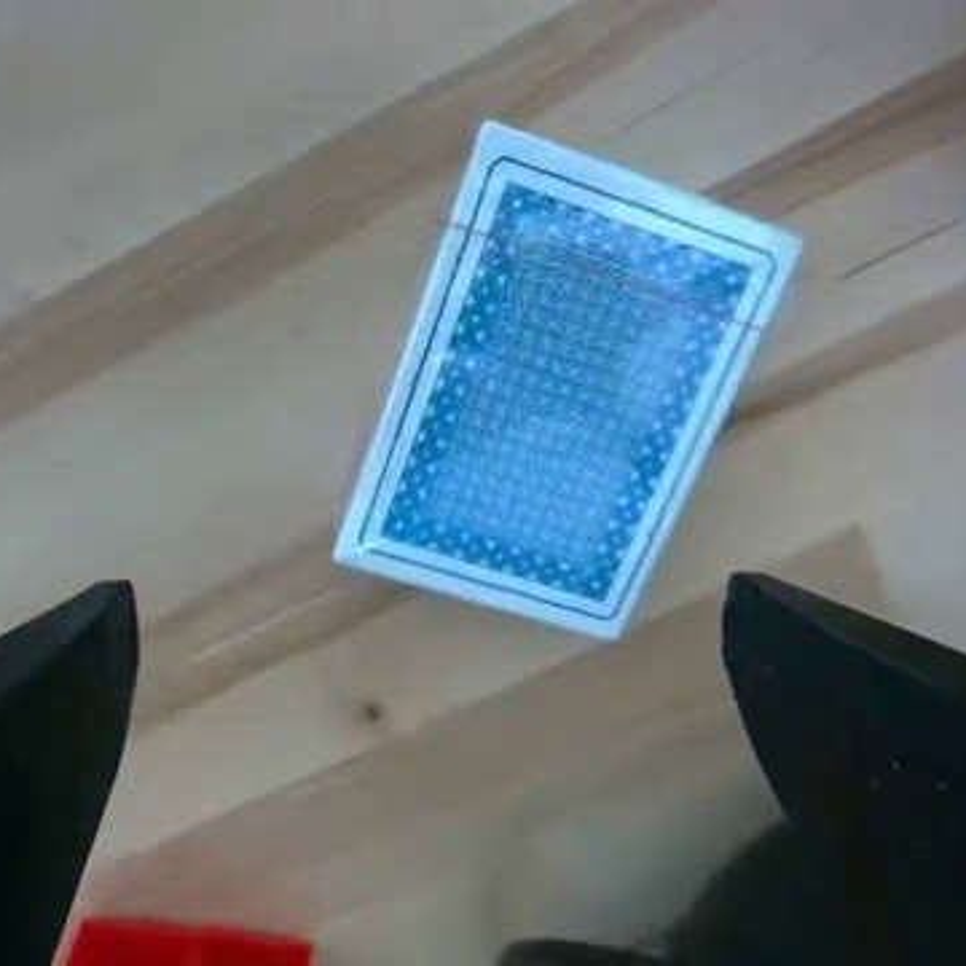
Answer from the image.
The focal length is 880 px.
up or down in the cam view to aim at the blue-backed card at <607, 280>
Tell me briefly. Up.
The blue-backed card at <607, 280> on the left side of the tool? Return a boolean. False
